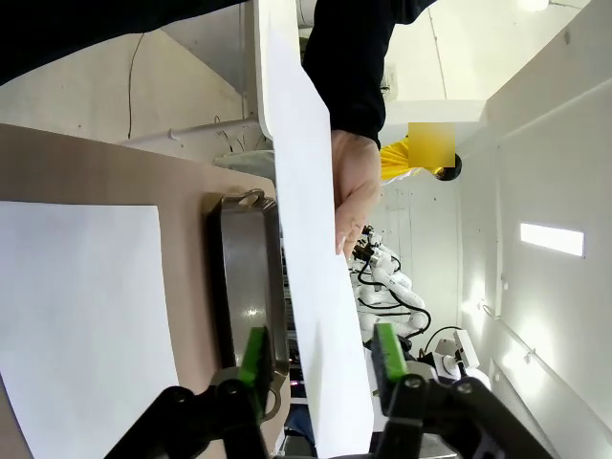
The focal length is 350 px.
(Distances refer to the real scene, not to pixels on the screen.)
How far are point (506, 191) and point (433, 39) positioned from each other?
2514 mm

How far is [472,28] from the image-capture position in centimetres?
399.8

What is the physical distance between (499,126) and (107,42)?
370.8 centimetres

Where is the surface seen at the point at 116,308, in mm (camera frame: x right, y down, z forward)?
(-168, 68, 270)

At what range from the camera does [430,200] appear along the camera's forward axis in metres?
5.077

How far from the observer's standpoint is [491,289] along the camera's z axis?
3885mm

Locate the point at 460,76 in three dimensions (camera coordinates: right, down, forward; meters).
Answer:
(2.151, -2.161, 4.150)

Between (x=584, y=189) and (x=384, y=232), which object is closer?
(x=584, y=189)

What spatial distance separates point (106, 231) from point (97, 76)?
1388mm

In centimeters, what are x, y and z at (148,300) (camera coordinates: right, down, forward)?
(-15.8, 7.0, 32.0)

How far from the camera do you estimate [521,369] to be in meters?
2.889

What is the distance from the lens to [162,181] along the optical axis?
356 millimetres

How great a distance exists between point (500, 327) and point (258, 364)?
165.95 inches

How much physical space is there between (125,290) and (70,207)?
0.097m

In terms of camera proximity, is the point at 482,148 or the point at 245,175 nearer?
the point at 245,175

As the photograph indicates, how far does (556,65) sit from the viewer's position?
78.93 inches

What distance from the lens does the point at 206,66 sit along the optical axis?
231.0 centimetres

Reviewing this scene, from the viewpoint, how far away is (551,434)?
6.884ft

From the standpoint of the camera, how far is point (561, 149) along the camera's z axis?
218.1 centimetres

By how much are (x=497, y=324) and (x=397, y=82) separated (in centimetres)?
345.3

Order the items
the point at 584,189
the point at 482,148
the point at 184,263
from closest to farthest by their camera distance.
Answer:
1. the point at 184,263
2. the point at 584,189
3. the point at 482,148

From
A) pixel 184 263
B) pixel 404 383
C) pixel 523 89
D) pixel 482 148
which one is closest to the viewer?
pixel 404 383

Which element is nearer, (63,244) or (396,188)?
(63,244)
